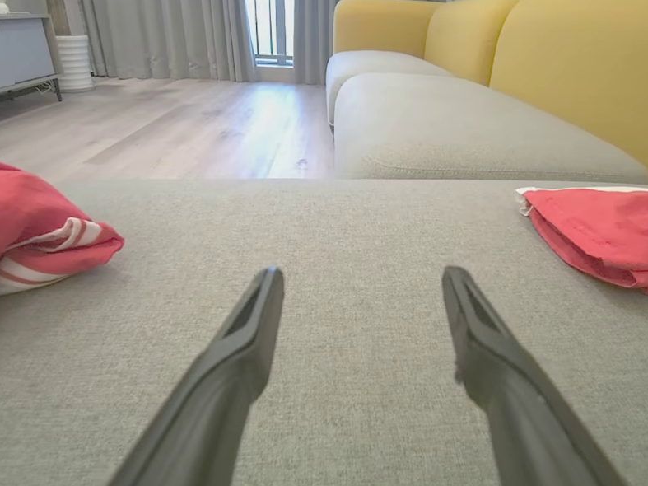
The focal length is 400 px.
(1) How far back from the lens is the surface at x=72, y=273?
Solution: Looks like 27.7 cm.
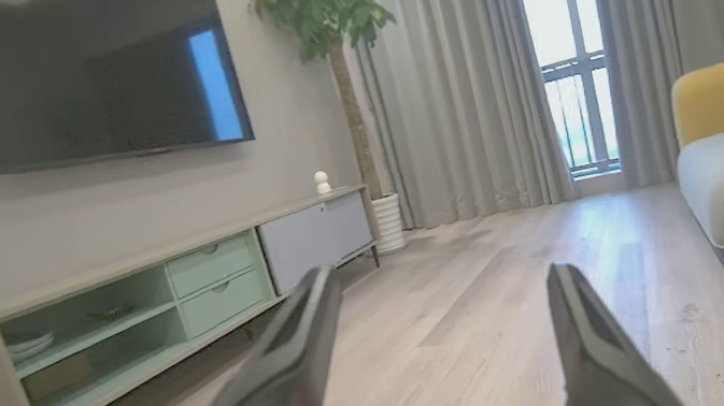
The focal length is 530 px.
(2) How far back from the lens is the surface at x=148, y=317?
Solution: Looks like 181.5 cm.
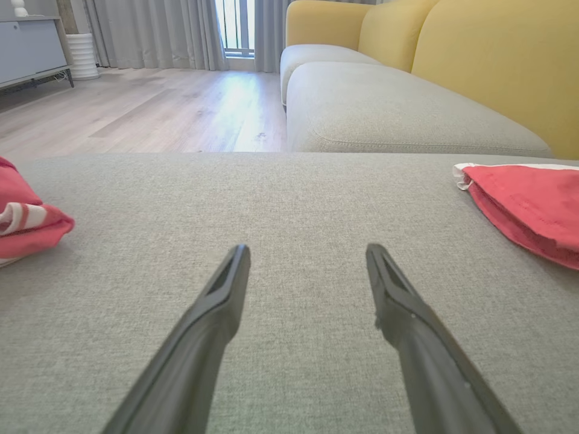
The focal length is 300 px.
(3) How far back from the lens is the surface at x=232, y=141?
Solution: Looks like 152.2 cm.
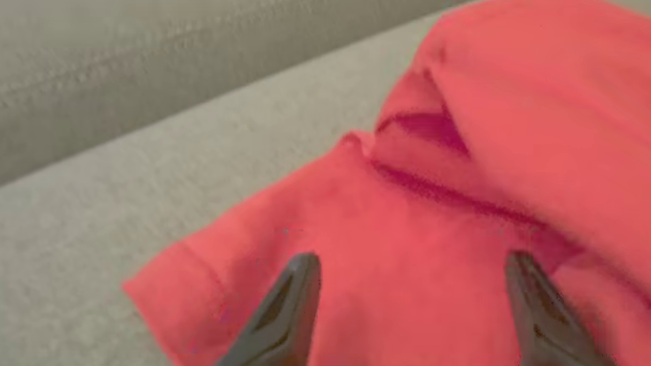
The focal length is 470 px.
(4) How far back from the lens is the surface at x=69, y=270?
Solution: Looks like 14.9 cm.
